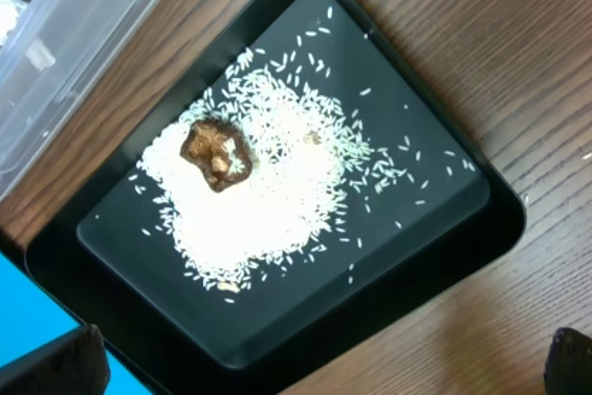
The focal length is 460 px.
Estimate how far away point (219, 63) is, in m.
0.27
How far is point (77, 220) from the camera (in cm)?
32.5
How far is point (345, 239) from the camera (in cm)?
30.5
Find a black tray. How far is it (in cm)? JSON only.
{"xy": [216, 353], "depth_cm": 36.0}
